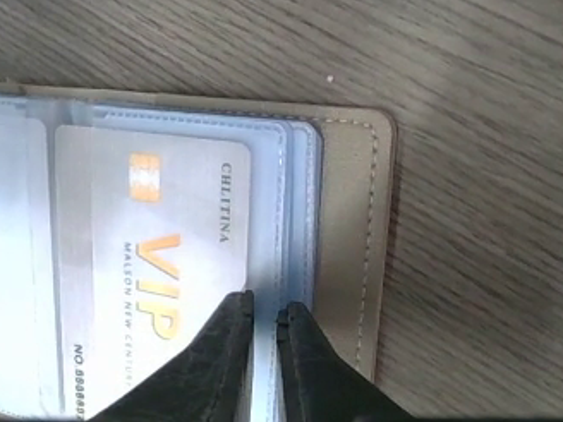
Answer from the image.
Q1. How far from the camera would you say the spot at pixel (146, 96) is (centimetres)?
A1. 16.5 centimetres, roughly.

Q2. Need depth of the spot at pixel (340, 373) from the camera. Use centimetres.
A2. 9.8 centimetres from the camera.

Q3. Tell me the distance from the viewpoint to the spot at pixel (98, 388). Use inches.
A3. Around 6.9 inches.

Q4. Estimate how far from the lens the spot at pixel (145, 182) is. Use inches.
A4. Depth: 6.2 inches.

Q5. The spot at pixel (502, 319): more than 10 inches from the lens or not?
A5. nope

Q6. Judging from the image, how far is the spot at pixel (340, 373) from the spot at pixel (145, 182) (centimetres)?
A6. It's about 7.8 centimetres.

